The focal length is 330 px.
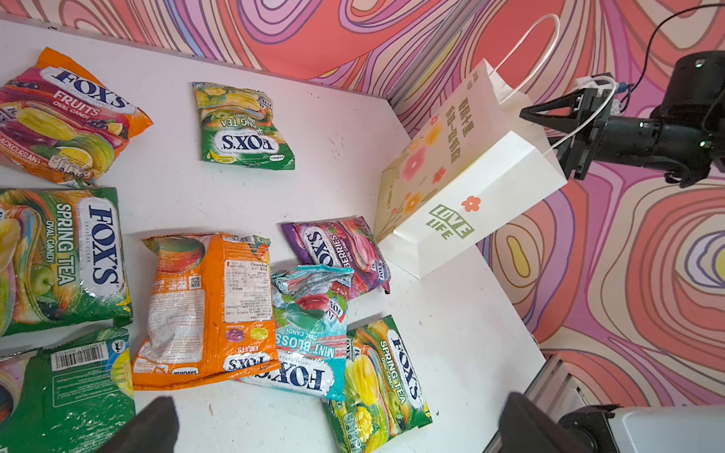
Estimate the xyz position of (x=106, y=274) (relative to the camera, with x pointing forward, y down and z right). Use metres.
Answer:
(0.275, 0.041, -0.234)

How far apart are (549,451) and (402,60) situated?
924 mm

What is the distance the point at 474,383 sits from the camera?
21.81 inches

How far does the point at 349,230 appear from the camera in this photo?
1.658ft

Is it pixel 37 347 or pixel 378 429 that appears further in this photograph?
pixel 378 429

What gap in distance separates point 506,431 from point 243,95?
1.717 feet

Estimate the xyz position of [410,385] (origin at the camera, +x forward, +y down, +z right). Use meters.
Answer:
(0.429, 0.194, 0.059)

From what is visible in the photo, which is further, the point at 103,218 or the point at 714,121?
the point at 714,121

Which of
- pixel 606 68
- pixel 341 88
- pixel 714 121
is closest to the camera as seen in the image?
pixel 714 121

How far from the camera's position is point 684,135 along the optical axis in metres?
0.434

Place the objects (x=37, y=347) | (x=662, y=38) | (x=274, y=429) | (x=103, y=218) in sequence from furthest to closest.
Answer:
(x=662, y=38) > (x=274, y=429) > (x=103, y=218) > (x=37, y=347)

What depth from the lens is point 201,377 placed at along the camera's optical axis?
286 mm

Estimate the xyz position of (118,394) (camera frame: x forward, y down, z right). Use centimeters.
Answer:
(24.7, 12.8, -20.0)

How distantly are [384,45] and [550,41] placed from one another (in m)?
0.349

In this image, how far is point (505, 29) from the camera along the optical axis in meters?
0.774

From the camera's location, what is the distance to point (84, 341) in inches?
9.94

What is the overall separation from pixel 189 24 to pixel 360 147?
0.373 metres

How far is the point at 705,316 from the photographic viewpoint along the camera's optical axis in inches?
24.26

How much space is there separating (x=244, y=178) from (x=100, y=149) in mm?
180

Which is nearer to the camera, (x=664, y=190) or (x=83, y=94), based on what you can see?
(x=83, y=94)

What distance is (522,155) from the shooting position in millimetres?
420

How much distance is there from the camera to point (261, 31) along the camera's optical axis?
602 millimetres

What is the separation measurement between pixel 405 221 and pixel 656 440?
1.235ft
